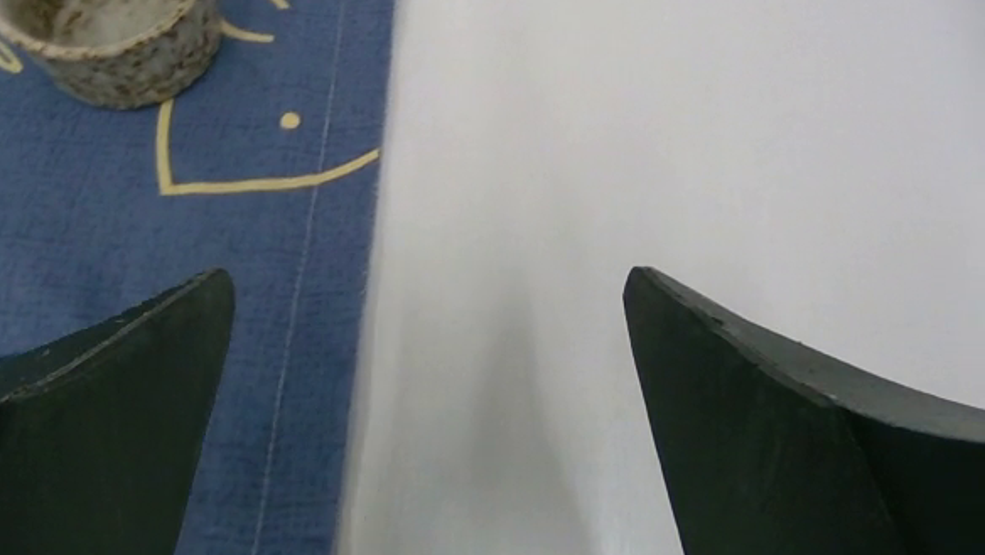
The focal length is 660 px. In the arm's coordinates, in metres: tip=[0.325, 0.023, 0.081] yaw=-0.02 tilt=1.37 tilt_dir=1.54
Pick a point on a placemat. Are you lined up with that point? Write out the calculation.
Placemat: at (61, 210)
Going straight down, the gripper lands at: (418, 363)
Offset right in the image ≈ -0.121 m
Offset up in the image ≈ 0.048 m
Image right, in the arm's axes = (cos(yaw), sin(yaw)) = (cos(-0.02), sin(-0.02)) = (1.000, -0.020)
Image up, in the arm's axes = (-sin(yaw), cos(yaw)) = (0.020, 1.000)
Move = offset right · image right + offset up · image up = -0.121 · (1.000, -0.020) + 0.048 · (0.020, 1.000) = (-0.120, 0.050) m
Target = tip + move = (0.325, 0.023) + (-0.120, 0.050) = (0.205, 0.073) m
Length of the move = √((-0.120)² + 0.050²) = 0.130 m
Lined up (within 0.02 m)? 0.130 ≥ 0.02, so no
